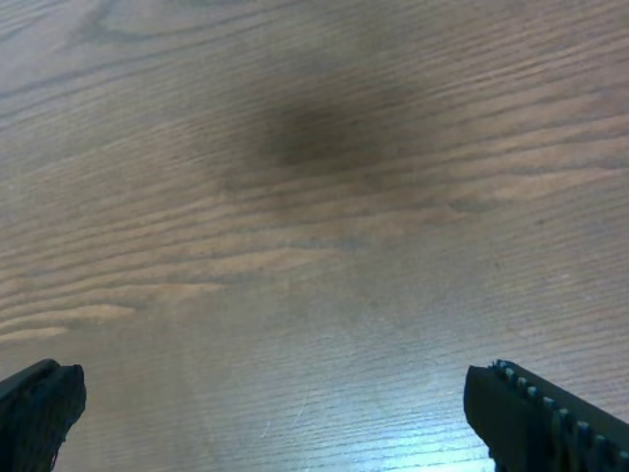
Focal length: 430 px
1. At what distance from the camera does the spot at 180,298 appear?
~308 mm
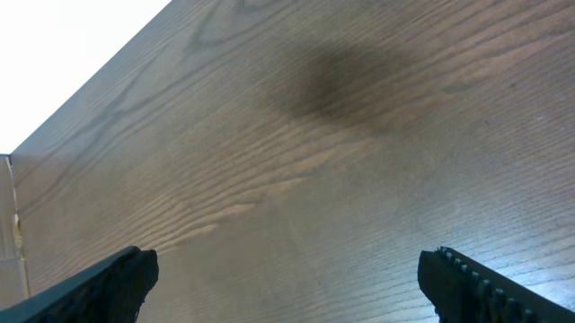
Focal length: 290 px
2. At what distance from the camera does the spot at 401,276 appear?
~283 mm
